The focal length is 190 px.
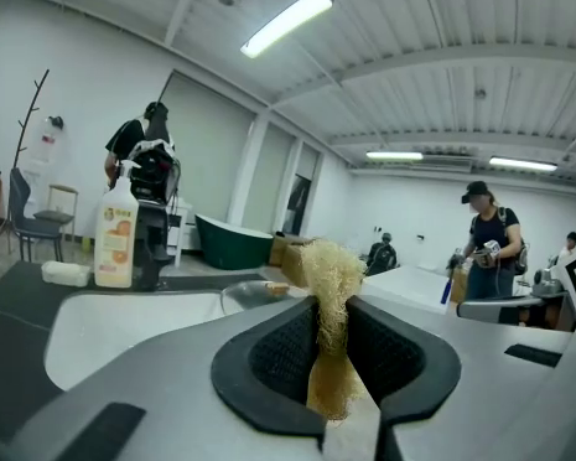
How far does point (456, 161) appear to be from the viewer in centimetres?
258.5

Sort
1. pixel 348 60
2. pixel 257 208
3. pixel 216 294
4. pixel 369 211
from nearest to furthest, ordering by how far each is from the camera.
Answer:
pixel 216 294 → pixel 348 60 → pixel 257 208 → pixel 369 211

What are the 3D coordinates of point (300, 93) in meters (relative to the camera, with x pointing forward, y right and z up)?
(2.340, 0.106, 1.999)

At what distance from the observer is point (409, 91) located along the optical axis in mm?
1680

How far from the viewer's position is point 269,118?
3.116 meters

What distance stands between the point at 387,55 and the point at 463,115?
1.496m

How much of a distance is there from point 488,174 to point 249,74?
4.976 meters

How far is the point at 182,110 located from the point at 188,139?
0.432 m

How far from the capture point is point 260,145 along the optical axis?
3.167 metres

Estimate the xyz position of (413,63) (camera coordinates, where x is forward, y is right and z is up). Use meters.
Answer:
(1.132, 1.149, 1.621)

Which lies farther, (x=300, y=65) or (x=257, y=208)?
(x=257, y=208)

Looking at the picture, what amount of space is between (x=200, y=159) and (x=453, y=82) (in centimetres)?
360.5

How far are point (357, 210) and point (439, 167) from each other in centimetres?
239.7

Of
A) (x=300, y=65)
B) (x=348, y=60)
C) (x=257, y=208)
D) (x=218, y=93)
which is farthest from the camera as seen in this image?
(x=257, y=208)

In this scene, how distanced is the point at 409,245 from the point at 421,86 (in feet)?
11.343

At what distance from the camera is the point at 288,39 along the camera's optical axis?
1511 mm

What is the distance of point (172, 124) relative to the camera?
7.617 feet

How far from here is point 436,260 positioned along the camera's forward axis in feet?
11.071

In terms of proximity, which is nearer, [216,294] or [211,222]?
[216,294]

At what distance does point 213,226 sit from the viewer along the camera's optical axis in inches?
94.63

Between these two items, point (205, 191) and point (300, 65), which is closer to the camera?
point (300, 65)

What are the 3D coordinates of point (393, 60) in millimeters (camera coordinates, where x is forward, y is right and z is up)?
(1282, 1027, 1787)

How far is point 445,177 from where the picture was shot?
3.020m
